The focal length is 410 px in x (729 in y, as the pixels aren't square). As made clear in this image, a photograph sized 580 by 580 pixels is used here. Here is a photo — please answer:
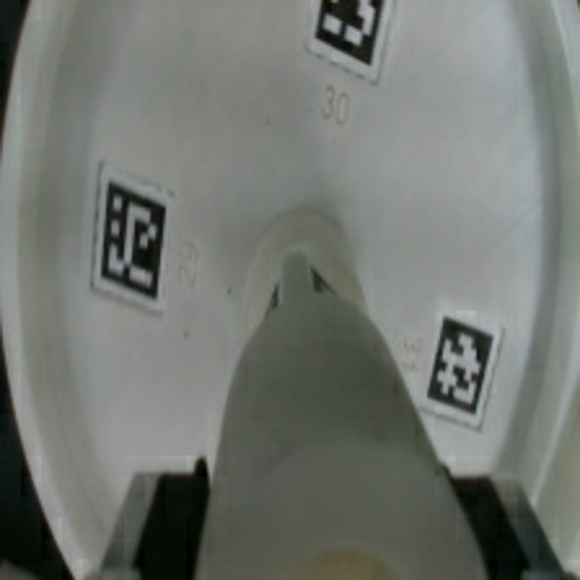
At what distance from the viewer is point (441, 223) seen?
5.77 inches

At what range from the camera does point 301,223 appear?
14.2cm

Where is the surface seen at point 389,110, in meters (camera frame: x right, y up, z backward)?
(0.032, 0.033, -0.139)

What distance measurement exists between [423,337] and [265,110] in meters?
0.075

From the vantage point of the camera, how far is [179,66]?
0.440 feet

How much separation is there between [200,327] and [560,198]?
12.9cm

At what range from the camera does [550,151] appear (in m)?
0.141

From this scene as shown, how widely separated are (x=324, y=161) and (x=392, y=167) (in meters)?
0.024

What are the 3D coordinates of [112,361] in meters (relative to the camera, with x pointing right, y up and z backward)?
(-0.066, -0.016, -0.149)

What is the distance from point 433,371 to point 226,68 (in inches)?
3.86

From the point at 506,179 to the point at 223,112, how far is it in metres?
0.099

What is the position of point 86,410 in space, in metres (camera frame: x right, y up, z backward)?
(-0.076, -0.026, -0.151)

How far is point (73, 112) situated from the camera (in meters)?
0.134

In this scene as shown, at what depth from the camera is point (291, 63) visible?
0.135 metres

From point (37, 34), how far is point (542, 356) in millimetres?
180

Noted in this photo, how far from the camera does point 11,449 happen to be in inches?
6.30

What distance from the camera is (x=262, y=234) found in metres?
0.144

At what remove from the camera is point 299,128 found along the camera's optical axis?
0.139 metres
